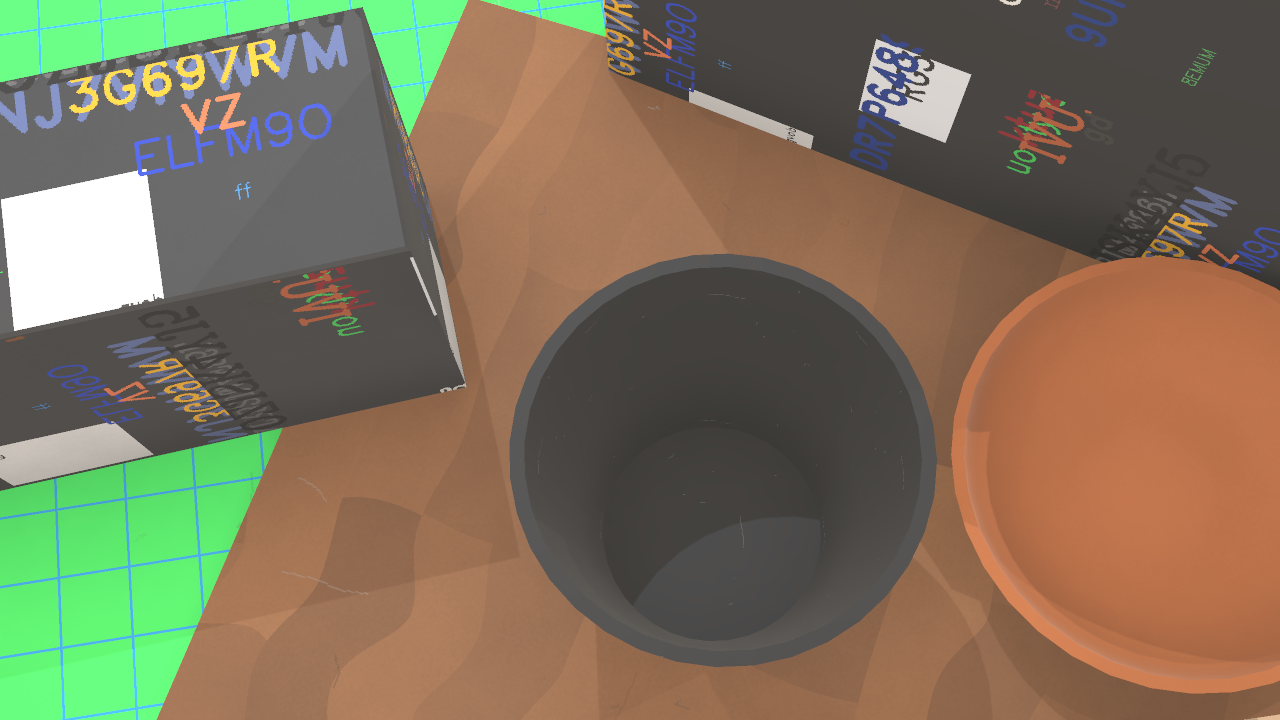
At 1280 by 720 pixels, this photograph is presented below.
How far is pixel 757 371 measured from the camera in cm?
35.1

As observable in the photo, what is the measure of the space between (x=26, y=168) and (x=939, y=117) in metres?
0.207

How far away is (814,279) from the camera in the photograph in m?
0.313

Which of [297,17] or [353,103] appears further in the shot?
[297,17]

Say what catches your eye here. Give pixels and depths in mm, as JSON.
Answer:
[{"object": "bowl", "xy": [1134, 470], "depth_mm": 376}]

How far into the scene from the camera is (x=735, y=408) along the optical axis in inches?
14.60

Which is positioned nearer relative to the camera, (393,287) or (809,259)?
(393,287)

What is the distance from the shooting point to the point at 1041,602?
35.5cm

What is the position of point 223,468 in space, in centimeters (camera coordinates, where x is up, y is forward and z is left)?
(-2.8, 38.6, 10.6)

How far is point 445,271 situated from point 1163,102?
0.184 meters

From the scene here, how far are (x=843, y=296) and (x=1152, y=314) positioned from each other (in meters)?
0.109

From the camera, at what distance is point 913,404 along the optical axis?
304mm

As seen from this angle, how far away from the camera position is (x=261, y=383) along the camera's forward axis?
0.354 meters

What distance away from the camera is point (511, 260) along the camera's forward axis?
1.317ft

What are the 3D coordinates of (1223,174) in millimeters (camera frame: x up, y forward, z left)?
(41, 338, -130)

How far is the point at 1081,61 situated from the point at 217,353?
19.7cm

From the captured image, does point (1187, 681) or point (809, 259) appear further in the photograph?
point (809, 259)

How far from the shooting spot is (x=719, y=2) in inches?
14.25
